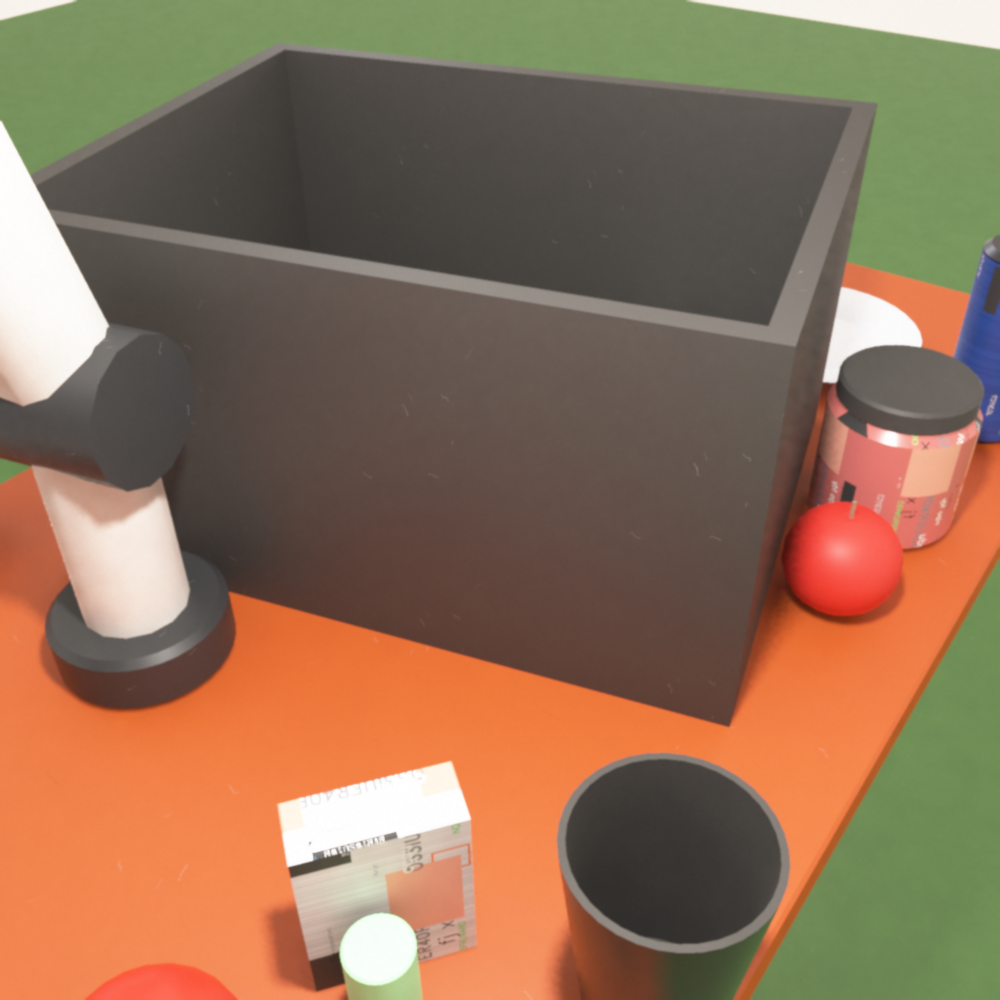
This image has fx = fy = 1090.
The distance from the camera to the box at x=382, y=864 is forty-one centimetres.
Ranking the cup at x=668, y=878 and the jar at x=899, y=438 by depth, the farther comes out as the jar.
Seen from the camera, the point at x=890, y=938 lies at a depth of one hundred thirty-six centimetres.
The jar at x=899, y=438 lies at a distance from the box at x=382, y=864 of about thirty-eight centimetres.
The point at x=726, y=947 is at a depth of thirty-five centimetres.
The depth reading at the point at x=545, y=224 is seventy-five centimetres.
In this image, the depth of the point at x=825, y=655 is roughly fifty-nine centimetres.
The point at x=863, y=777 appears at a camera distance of fifty-three centimetres.
